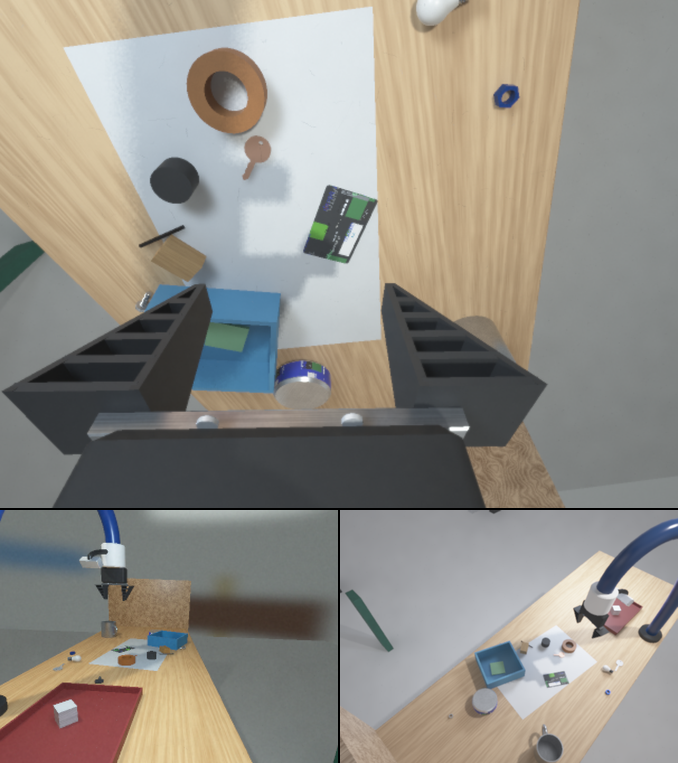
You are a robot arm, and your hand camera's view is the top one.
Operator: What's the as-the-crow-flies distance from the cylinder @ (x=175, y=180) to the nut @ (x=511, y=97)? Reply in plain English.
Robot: The cylinder @ (x=175, y=180) and the nut @ (x=511, y=97) sit about 29.2 cm from each other.
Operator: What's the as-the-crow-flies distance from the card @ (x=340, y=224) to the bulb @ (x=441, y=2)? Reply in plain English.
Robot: The card @ (x=340, y=224) and the bulb @ (x=441, y=2) sit about 19.5 cm from each other.
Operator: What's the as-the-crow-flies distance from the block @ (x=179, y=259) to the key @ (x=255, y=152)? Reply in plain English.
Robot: The block @ (x=179, y=259) and the key @ (x=255, y=152) sit about 13.8 cm from each other.
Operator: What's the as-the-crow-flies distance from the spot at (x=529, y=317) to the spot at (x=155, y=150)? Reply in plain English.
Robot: The spot at (x=529, y=317) and the spot at (x=155, y=150) sit about 48.3 cm from each other.
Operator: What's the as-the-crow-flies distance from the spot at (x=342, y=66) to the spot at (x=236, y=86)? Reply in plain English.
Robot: The spot at (x=342, y=66) and the spot at (x=236, y=86) sit about 8.5 cm from each other.
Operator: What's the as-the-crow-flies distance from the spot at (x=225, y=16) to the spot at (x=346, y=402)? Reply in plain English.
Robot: The spot at (x=225, y=16) and the spot at (x=346, y=402) sit about 54.1 cm from each other.
